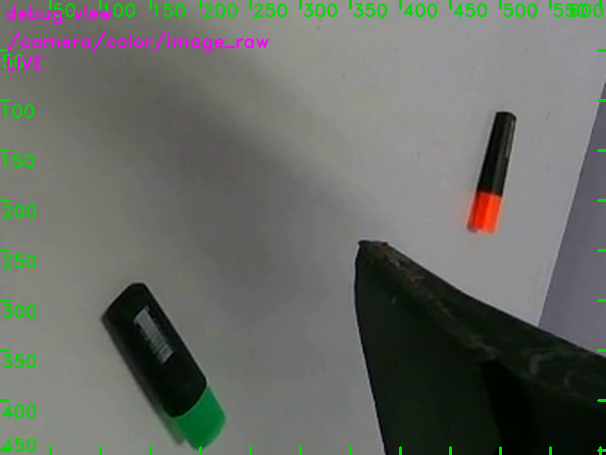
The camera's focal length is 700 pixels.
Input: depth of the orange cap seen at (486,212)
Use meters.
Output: about 0.631 m
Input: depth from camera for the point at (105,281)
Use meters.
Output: about 0.308 m
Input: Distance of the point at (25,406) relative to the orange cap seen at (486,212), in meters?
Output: about 0.447 m
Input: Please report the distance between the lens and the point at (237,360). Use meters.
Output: about 0.403 m
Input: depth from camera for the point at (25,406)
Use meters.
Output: about 0.287 m
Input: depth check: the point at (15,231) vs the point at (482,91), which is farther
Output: the point at (482,91)
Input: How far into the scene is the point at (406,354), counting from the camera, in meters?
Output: about 0.118 m
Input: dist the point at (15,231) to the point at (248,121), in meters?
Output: about 0.143 m
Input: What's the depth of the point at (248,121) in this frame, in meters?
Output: about 0.364 m
